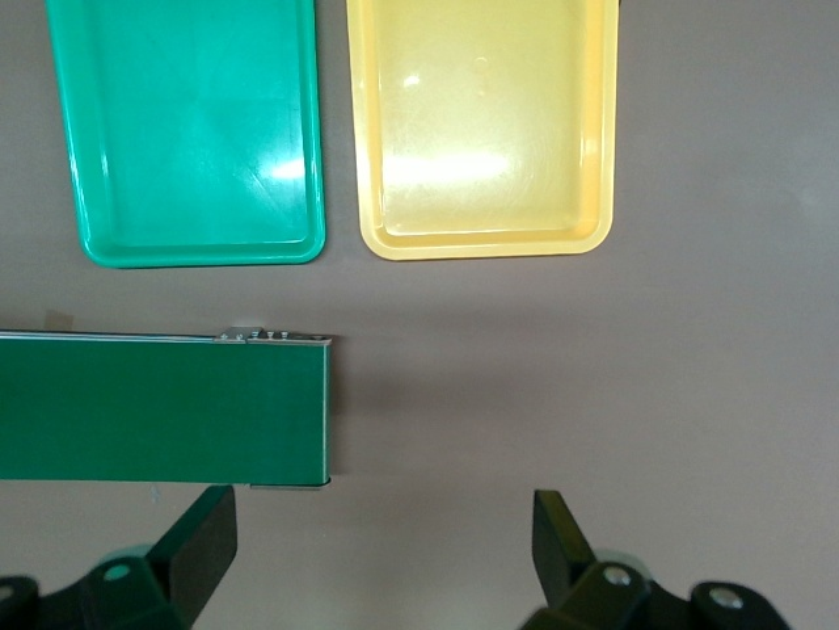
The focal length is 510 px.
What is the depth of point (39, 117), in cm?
51.8
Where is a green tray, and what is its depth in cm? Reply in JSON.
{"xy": [190, 95], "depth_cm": 51.9}
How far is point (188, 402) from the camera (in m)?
0.51
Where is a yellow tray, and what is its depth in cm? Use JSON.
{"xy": [485, 97], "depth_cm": 53.0}
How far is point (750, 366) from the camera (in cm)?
59.0
